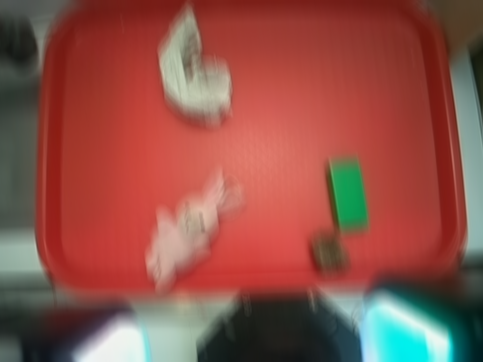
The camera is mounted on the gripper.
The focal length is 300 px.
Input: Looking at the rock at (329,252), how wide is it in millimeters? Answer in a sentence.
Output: I'd estimate 28 mm.
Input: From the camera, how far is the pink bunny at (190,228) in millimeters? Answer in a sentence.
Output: The pink bunny at (190,228) sits about 256 mm away.
